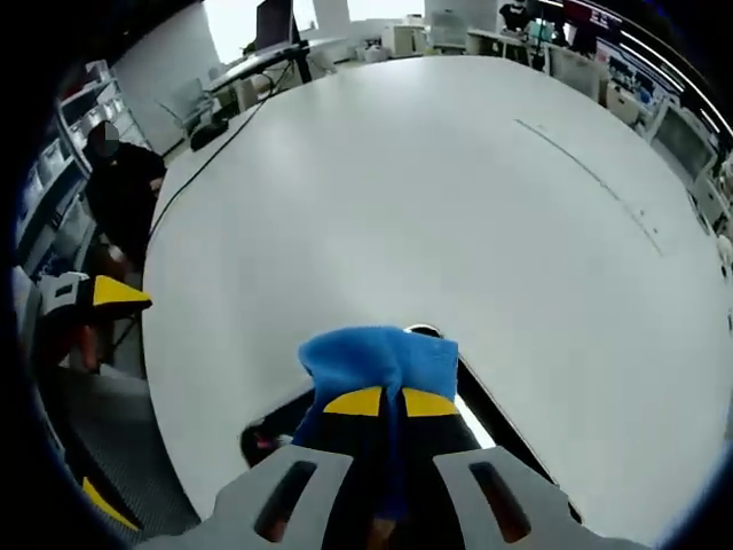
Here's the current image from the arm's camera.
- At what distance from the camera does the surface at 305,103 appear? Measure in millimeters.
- Approximately 353 mm.
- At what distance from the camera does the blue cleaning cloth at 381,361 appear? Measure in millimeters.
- Approximately 119 mm.
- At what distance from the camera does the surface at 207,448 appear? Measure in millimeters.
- Approximately 117 mm.
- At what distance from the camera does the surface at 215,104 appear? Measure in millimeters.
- Approximately 1549 mm.
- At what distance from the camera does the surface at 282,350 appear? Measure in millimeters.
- Approximately 152 mm.
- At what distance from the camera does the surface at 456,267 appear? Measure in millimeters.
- Approximately 168 mm.
